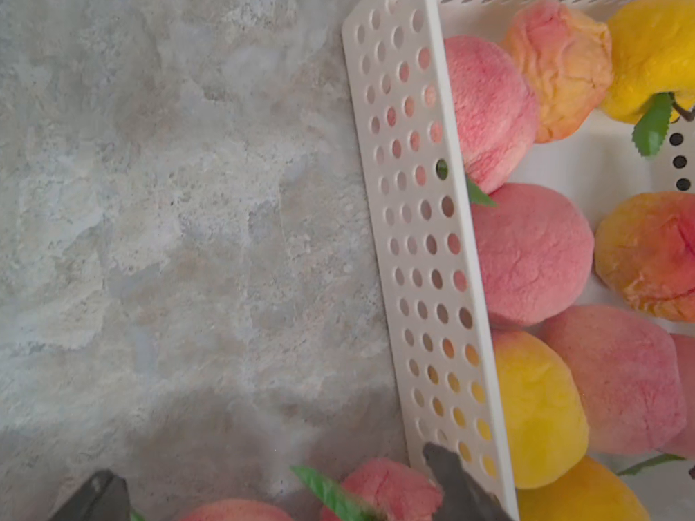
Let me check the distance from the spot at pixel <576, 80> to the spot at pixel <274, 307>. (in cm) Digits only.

19.4

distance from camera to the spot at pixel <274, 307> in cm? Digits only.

23.3

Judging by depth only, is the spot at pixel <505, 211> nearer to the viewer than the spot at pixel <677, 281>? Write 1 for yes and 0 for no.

1

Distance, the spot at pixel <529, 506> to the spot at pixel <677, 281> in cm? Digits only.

14.4

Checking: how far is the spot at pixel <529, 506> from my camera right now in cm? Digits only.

25.2

